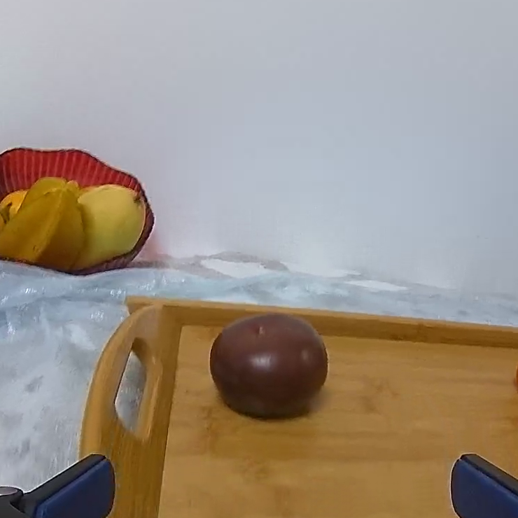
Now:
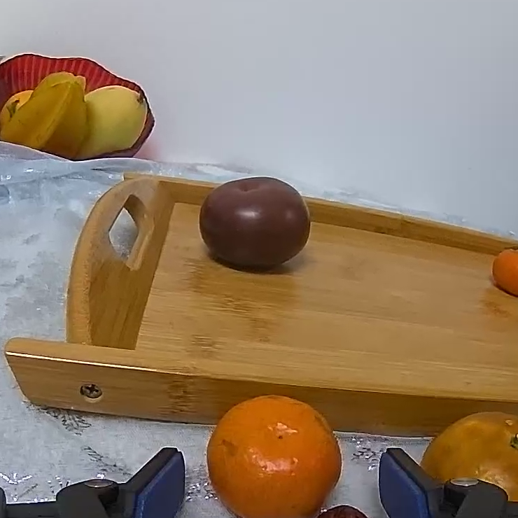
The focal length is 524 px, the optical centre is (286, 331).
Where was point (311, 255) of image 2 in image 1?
[329, 386]
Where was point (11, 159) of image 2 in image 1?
[6, 278]
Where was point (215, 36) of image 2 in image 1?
[210, 118]
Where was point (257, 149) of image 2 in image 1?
[261, 234]
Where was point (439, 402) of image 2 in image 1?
out of view
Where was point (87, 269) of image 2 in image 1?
hidden
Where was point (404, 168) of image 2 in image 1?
[413, 242]
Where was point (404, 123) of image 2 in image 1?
[410, 195]
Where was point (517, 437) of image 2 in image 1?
out of view
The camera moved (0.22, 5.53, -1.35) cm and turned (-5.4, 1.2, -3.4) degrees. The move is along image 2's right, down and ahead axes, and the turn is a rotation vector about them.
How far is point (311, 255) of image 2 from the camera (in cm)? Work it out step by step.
Match in image 1: (329, 386)
Lens distortion: small
Corrected for the turn = (329, 386) rotated by (5.4, -1.2, 3.4) degrees = (316, 339)
Parallax in y = 339 - 255 = 84 px
Pixels from centre = 339 - 331 = 8 px
Depth = (focal length · move down - pixels from centre · move ahead) / parallax = (524 · 5.53 - 8 · (-1.35)) / 84 = (2897.72 - (-10.8)) / 84 = 2908.52 / 84 = 34.6 cm
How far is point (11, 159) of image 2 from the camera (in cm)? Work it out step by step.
Match in image 1: (6, 278)
Lens distortion: too large to triangulate
Estimated depth ≈ 38.8 cm
